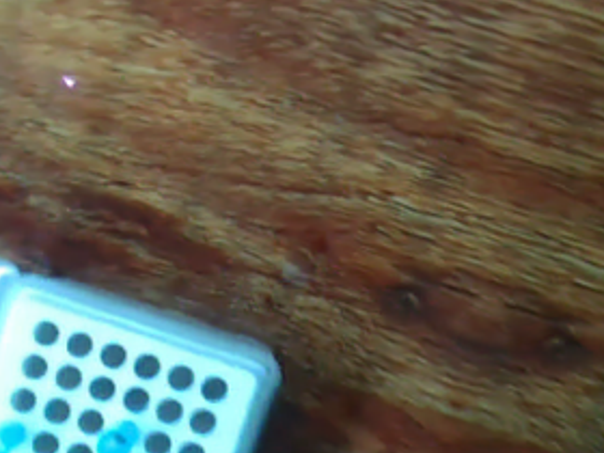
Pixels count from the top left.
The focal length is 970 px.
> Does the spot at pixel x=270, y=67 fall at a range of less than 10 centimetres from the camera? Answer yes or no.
no
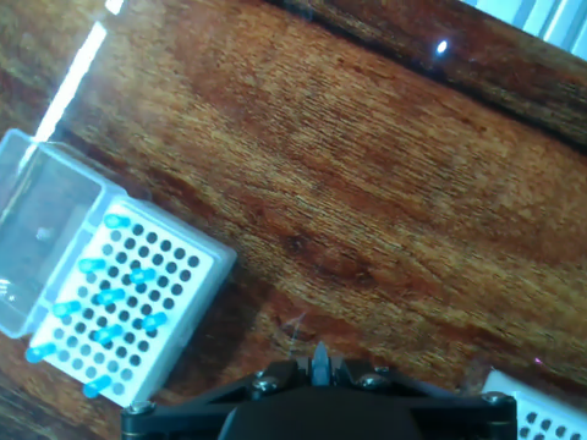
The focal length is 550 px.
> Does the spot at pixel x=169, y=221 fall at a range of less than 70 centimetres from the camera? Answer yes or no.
yes
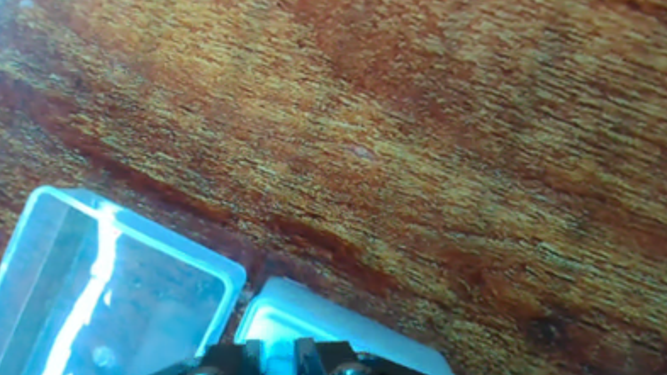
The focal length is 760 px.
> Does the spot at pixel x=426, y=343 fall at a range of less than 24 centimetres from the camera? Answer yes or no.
no
